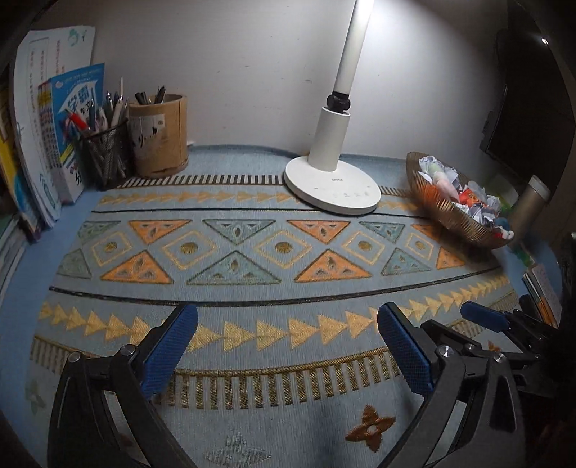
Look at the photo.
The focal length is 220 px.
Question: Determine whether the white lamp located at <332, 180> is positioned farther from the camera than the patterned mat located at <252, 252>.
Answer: yep

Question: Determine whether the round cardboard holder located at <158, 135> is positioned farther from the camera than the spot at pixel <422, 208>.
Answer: nope

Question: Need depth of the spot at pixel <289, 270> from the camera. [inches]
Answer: Roughly 8.5 in.

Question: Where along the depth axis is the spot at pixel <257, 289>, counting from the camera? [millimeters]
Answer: 194 mm or so.

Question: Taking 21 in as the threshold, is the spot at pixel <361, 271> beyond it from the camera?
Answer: nope

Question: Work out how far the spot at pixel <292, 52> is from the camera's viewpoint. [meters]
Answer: Roughly 0.262 m from the viewpoint.

